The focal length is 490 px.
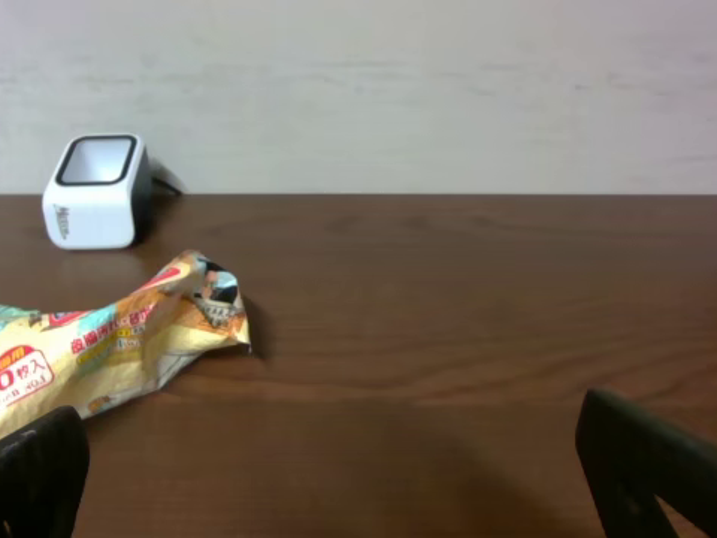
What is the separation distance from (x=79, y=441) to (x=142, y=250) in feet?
1.389

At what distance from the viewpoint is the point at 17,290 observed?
0.408m

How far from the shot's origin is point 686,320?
0.403 meters

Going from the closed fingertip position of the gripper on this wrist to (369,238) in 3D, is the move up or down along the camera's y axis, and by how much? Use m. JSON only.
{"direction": "up", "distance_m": 0.066}

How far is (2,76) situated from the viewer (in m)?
0.510

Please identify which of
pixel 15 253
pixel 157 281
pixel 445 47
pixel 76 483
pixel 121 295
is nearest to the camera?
pixel 76 483

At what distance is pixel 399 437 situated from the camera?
29.5cm

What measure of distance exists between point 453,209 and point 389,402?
312 millimetres

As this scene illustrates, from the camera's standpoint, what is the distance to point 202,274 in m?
0.348

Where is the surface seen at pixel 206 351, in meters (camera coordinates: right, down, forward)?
(-0.113, 0.062, 0.353)

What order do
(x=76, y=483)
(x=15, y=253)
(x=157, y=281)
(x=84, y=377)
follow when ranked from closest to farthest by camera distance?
(x=76, y=483) < (x=84, y=377) < (x=157, y=281) < (x=15, y=253)

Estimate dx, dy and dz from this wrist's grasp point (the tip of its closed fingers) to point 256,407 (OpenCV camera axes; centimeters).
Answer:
(-5.9, 5.6, 21.7)

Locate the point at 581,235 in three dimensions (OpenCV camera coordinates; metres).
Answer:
(0.234, -0.035, 0.528)

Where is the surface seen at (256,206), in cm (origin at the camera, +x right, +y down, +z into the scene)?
(-12.2, -7.3, 56.7)

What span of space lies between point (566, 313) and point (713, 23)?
38.2 centimetres

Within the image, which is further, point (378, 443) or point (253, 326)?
point (253, 326)

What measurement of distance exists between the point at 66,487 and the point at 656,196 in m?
0.701

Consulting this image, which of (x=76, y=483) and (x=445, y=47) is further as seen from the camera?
(x=445, y=47)

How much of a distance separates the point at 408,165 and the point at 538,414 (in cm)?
35.9

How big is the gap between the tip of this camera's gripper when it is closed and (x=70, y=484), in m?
0.046

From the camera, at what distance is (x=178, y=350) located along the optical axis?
1.082ft

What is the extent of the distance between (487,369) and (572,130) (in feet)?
1.210

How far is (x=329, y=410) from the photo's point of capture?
0.311 meters

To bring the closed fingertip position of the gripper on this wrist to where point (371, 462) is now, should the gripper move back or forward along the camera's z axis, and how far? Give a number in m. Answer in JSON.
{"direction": "forward", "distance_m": 0.186}

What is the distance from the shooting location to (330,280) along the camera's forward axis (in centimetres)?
43.9

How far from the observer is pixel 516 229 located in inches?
21.05
